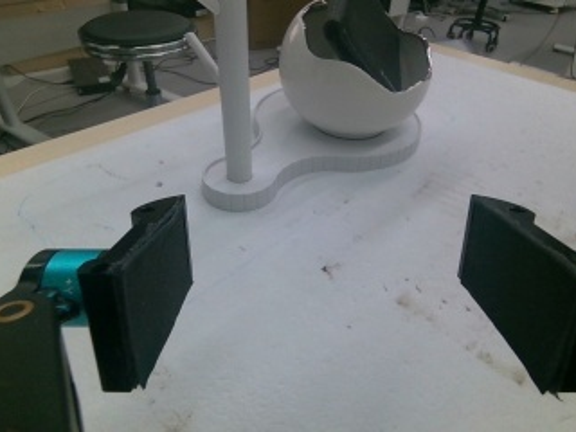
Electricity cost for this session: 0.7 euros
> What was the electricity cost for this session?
The electricity for this session cost 0.7 euros.
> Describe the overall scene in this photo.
Two dark gripper pads reach over a white, slightly dirty work surface. Beyond them stands a pale object with a curvy base, an upright post and a rounded bowl with a jagged rim holding something dark. In the background are a round stool, cables on the floor and the wheeled base of a chair.
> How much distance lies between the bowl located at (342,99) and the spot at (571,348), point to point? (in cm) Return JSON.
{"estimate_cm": 26.7}
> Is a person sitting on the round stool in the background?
No, it's empty.
